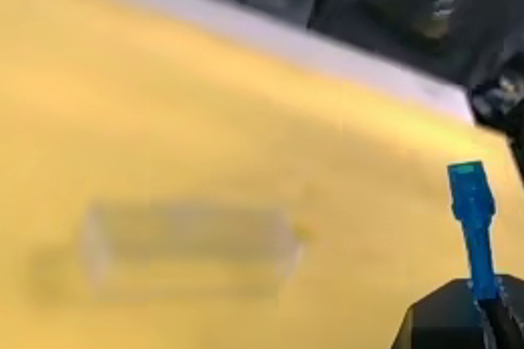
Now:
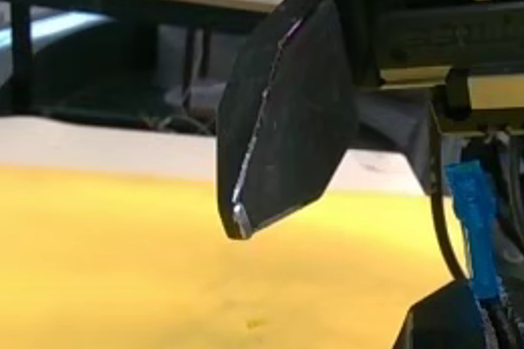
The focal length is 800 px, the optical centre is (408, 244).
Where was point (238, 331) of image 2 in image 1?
[296, 194]
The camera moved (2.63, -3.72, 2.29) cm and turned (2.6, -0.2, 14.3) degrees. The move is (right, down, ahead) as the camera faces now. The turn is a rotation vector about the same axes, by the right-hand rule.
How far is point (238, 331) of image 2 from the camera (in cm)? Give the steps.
Match in image 1: (296, 194)
Lens distortion: small
With the camera's turn undone = (296, 194) rotated by (-2.6, 0.2, -14.3) degrees = (295, 259)
Disparity in y = 259 - 331 = -72 px
Pixels from centre = 259 - 244 = 15 px
Depth = (focal length * move down - pixels from centre * move ahead) / disparity = (800 * (-3.72) - 15 * 2.29) / (-72) = (-2976 - 34.35) / (-72) = -3010.35 / (-72) = 41.8 cm
